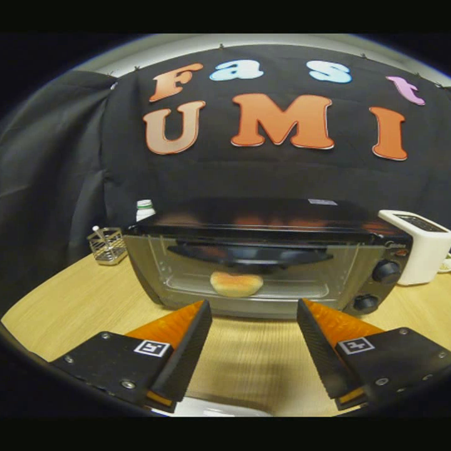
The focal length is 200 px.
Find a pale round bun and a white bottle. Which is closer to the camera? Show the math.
Pale round bun: pixel (236, 283), depth ≈ 26.5 cm
White bottle: pixel (145, 210), depth ≈ 45.3 cm
Compare the depths: 26.5 < 45.3
Closer: pale round bun
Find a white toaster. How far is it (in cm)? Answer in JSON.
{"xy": [422, 250], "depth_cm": 29.2}
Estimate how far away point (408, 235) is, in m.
0.202
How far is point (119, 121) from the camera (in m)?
0.657
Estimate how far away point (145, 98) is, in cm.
61.6
